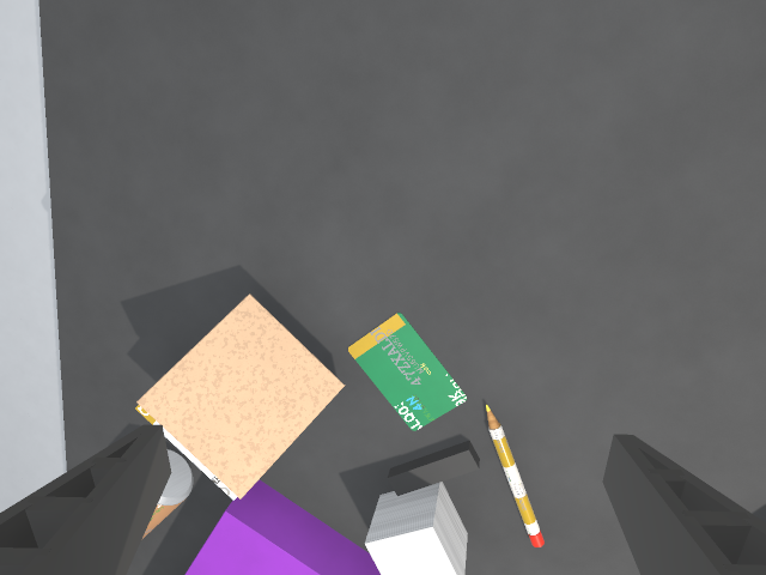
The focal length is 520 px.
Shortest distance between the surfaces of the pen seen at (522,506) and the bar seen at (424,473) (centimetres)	1.6
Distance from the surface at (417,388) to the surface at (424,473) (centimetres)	6.8
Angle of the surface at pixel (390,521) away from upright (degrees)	0
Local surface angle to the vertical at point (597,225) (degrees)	90
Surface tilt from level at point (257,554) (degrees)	0
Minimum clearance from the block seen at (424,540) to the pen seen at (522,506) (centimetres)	4.9
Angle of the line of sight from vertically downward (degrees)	20
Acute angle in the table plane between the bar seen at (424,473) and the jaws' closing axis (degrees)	30
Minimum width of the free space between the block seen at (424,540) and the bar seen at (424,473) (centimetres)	0.3
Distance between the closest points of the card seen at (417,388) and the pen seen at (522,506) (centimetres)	1.5
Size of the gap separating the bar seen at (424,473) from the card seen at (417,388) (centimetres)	2.3
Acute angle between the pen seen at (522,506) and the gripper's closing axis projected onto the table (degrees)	67
